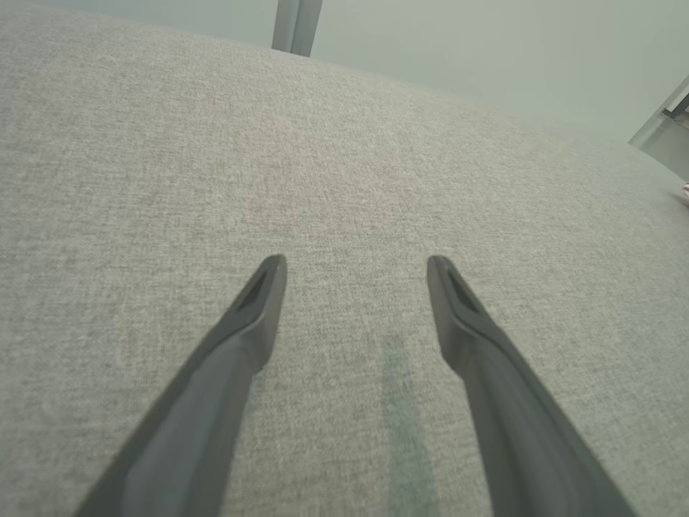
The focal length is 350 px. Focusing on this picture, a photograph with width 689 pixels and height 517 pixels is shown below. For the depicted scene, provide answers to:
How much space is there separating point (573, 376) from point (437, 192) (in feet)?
0.354

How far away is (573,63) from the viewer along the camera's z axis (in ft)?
2.420

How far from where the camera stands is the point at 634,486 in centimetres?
12.0

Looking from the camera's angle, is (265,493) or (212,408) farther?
(265,493)

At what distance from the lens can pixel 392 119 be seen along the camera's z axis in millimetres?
244

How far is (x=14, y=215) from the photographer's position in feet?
0.360

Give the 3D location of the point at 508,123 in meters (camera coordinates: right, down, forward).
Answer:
(0.159, -0.131, 0.331)

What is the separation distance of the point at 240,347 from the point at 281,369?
3.5 cm

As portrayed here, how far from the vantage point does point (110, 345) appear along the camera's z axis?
96 millimetres

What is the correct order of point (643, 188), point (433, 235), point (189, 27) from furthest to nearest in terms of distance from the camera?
1. point (189, 27)
2. point (643, 188)
3. point (433, 235)

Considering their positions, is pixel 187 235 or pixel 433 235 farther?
pixel 433 235

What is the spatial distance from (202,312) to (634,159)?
0.519 metres

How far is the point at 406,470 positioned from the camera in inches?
3.96

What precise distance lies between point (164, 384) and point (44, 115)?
5.27 inches

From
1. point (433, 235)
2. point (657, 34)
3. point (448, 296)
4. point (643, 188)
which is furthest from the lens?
point (657, 34)

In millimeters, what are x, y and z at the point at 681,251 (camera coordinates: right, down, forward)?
(256, -5, 254)

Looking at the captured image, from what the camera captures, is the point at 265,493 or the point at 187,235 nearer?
the point at 265,493

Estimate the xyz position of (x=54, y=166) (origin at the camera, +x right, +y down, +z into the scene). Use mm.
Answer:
(-109, -35, 127)

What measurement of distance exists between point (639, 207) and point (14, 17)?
0.474 metres

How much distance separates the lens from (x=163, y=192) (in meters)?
0.135

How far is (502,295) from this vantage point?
0.155 metres

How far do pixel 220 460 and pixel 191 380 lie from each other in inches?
0.64

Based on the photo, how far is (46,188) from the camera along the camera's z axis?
12.0 cm
